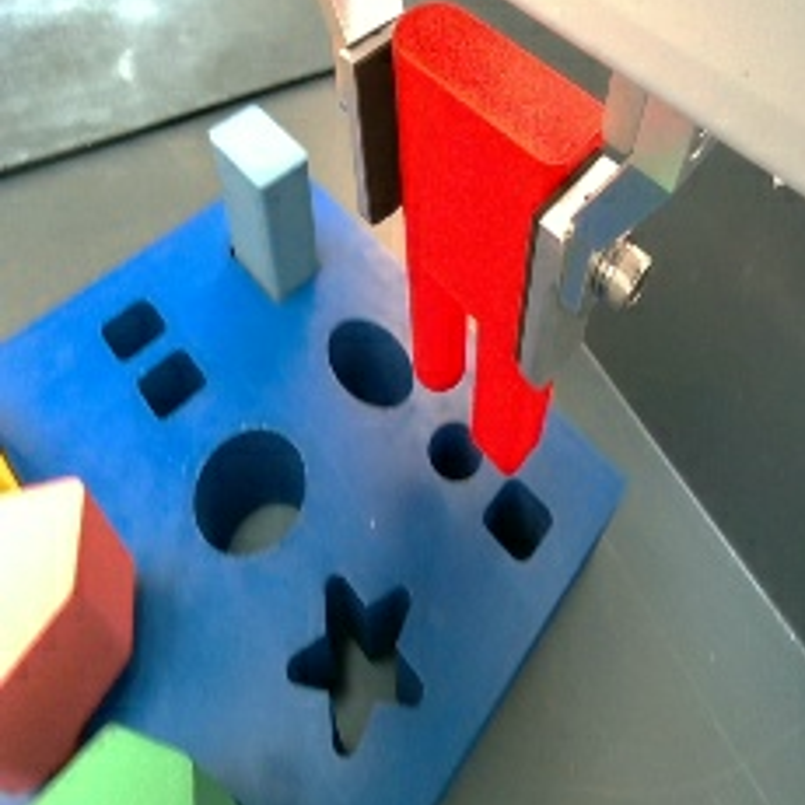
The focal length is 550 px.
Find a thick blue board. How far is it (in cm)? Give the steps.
Pixel: (96, 390)
Endpoints: (57, 309), (489, 718)
Span in the image = sqrt((489 - 57)**2 + (718 - 309)**2) = 595 px
Real span ~ 23.0 cm
Distance = focal length * real span / span in the image = 550 * 23.0 / 595 = 21.3 cm
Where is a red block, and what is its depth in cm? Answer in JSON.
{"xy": [488, 131], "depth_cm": 11.4}
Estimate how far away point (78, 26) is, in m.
0.37
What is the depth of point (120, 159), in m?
0.38
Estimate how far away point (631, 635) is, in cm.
24.6
